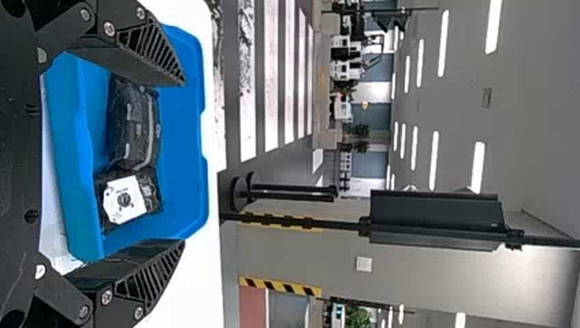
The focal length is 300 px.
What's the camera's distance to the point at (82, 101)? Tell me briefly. Roughly 29 cm.
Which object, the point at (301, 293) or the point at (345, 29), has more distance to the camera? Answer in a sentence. It would be the point at (345, 29).
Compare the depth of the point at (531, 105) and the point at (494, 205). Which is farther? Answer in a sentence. The point at (531, 105) lies farther out.
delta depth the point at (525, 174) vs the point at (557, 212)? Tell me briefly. Close to 47 cm.
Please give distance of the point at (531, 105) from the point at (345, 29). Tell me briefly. Estimated: 696 cm.
